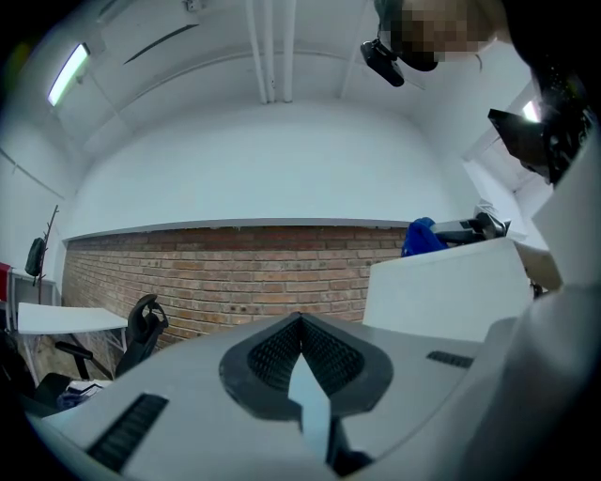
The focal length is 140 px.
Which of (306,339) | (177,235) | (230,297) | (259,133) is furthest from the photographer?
(259,133)

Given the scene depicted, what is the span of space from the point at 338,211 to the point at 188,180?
1.011 m

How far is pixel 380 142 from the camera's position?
1008 millimetres

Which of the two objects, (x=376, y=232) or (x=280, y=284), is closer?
(x=280, y=284)

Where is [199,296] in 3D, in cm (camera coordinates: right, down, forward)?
(-58.9, 31.9, 70.9)

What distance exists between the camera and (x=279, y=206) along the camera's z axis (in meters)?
0.747

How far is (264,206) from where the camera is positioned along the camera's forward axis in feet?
2.440

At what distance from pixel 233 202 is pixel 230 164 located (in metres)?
0.321

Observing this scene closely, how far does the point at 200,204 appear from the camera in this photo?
73.2 centimetres

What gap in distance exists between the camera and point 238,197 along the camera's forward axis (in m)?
0.753

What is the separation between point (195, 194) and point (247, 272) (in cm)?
59.1

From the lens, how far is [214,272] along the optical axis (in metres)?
0.757

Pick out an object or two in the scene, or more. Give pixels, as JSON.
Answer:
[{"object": "shade", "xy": [441, 283]}]

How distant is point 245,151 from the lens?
86.9 cm

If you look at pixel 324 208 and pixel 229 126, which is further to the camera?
pixel 229 126

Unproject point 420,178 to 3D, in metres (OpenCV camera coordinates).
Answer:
(1.016, -0.535, 0.917)

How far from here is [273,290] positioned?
0.750 meters

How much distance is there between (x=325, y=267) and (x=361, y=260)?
0.233 m
